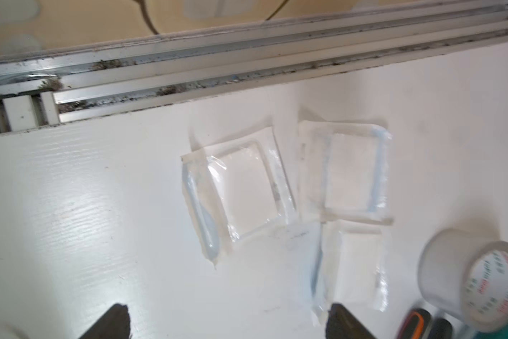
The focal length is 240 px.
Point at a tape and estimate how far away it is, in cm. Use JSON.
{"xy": [491, 291], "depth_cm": 28.2}
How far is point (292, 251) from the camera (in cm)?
25.5
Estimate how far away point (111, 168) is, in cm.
21.4
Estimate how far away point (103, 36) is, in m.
0.225
